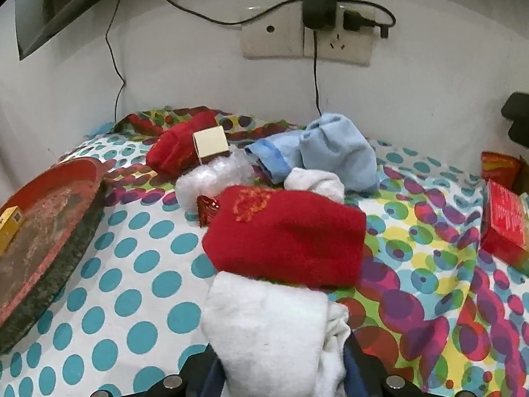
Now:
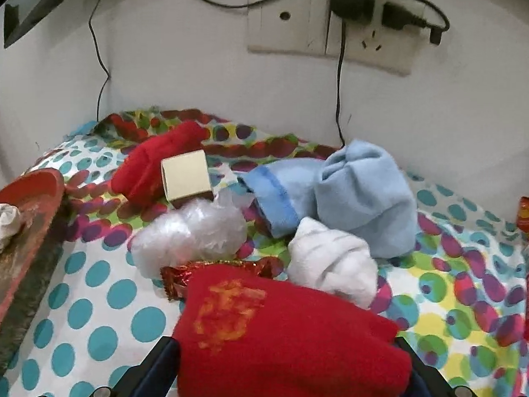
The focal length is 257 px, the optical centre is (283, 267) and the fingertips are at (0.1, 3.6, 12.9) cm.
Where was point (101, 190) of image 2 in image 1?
[131, 171]
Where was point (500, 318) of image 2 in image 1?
[460, 234]
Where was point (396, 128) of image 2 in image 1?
[364, 106]
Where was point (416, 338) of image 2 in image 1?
[384, 240]
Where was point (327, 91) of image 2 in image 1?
[307, 84]
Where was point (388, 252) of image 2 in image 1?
[356, 186]
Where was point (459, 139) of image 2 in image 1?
[415, 109]
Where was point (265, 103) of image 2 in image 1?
[260, 97]
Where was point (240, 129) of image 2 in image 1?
[242, 120]
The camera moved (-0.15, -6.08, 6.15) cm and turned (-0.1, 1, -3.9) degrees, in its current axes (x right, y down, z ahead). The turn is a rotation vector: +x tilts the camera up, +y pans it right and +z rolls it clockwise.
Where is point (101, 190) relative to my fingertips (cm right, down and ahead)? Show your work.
Same point in image 1: (131, 171)
Lens distortion: too large to triangulate
Depth by eye ≈ 22.5 cm
Right of the camera ≈ -20.2 cm
Down from the camera ≈ -8.6 cm
From the fingertips = (right, down, depth) - fingertips = (-20.2, -8.6, 22.5) - (0.1, 3.6, 12.9) = (-20.3, -12.2, 9.6) cm
Between the fingers? no
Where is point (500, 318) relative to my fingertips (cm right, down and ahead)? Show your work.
Same point in image 1: (460, 234)
Lens distortion: too large to triangulate
Depth by eye ≈ 14.5 cm
Right of the camera ≈ 17.2 cm
Down from the camera ≈ 4.1 cm
From the fingertips = (right, down, depth) - fingertips = (17.2, 4.1, 14.5) - (0.1, 3.6, 12.9) = (17.1, 0.5, 1.6) cm
Between the fingers? no
